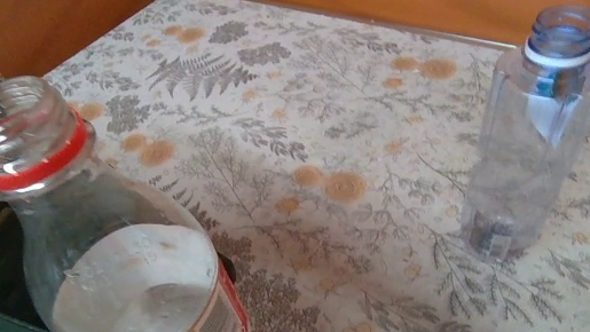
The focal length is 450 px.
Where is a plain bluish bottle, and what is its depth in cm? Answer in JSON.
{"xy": [550, 84], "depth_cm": 22.6}
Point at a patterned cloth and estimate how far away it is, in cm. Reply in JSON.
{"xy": [313, 135], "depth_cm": 46.7}
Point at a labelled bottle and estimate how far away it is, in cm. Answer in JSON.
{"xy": [127, 281], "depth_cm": 14.0}
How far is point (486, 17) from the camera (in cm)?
54.1
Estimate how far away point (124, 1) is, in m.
0.782
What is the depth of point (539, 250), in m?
0.340
